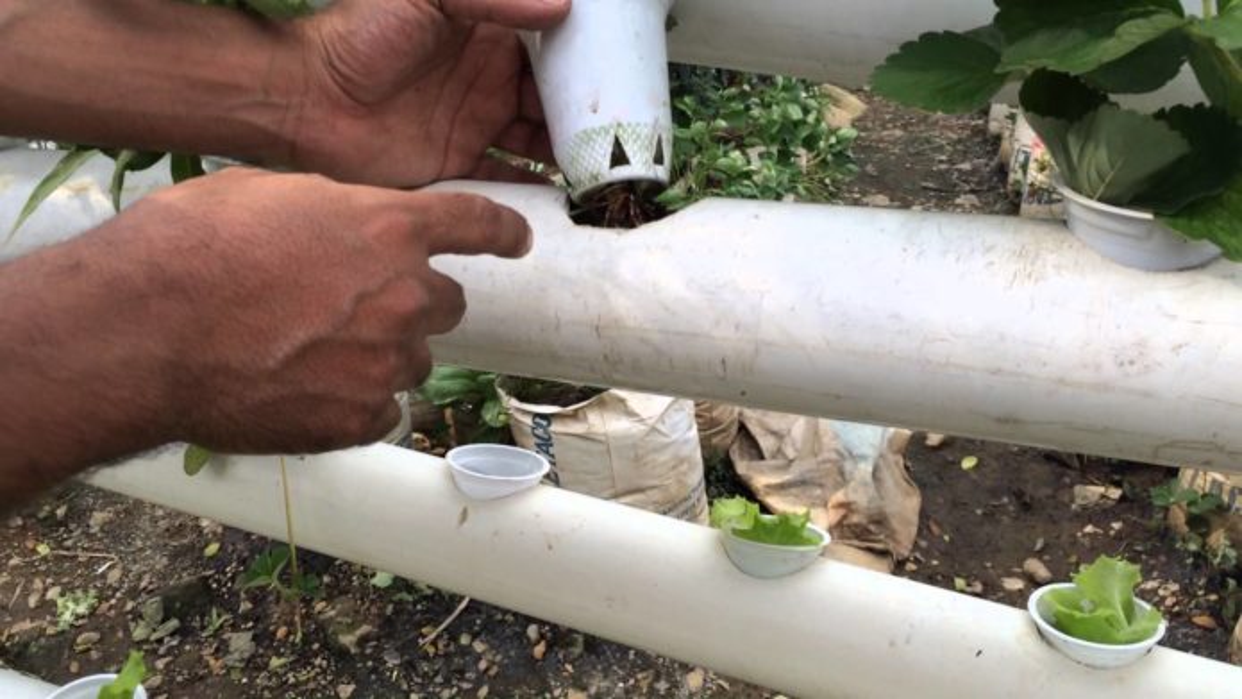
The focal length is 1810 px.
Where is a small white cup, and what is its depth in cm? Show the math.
Position in the image: (1085, 646)
Edges: (1026, 610), (1144, 655)
Size in the image = √((1144 − 1026)² + (655 − 610)²) = 126 px
Real size ≈ 6.7 cm
Distance from the camera = focal length × real size ÷ size in the image = 1810 × 6.7 ÷ 126 = 96.2 cm
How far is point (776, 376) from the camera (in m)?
0.822
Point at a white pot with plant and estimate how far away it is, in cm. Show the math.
Position in the image: (1098, 615)
Edges: (1028, 603), (1166, 628)
Size in the image = √((1166 − 1028)² + (628 − 603)²) = 140 px
Real size ≈ 7.5 cm
Distance from the camera = focal length × real size ÷ size in the image = 1810 × 7.5 ÷ 140 = 97.0 cm
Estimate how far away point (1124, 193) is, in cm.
78.8
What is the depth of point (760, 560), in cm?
102.5
